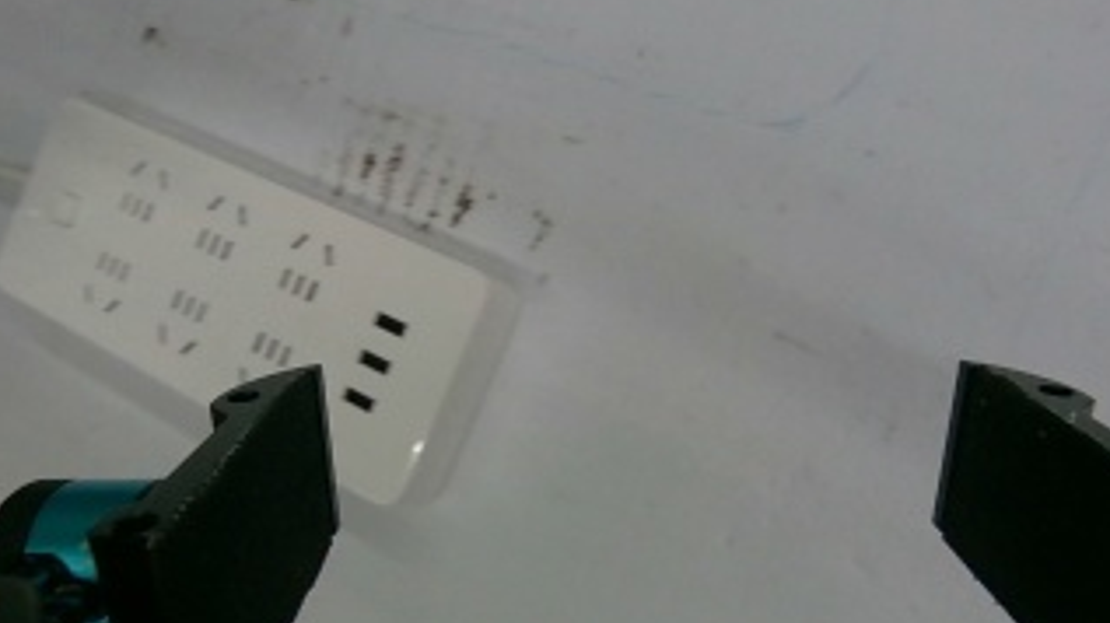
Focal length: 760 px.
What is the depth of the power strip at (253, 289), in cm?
31.4
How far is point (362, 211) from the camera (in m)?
0.302
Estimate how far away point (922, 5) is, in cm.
24.7
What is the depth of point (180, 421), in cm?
31.6
